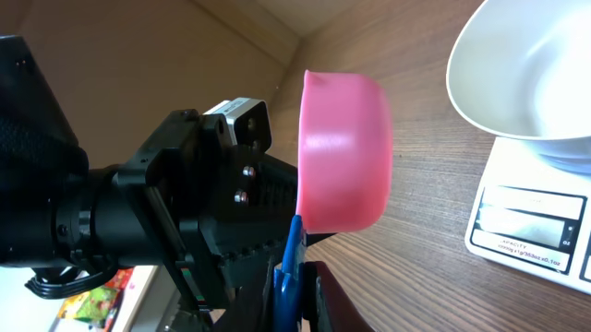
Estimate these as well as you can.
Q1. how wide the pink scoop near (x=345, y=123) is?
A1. The estimated width of the pink scoop near (x=345, y=123) is 1.4 inches.

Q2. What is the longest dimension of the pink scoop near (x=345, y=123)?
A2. Lengthwise, the pink scoop near (x=345, y=123) comes in at around 2.5 inches.

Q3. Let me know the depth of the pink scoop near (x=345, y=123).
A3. From where the picture was taken, the pink scoop near (x=345, y=123) is about 4.3 inches away.

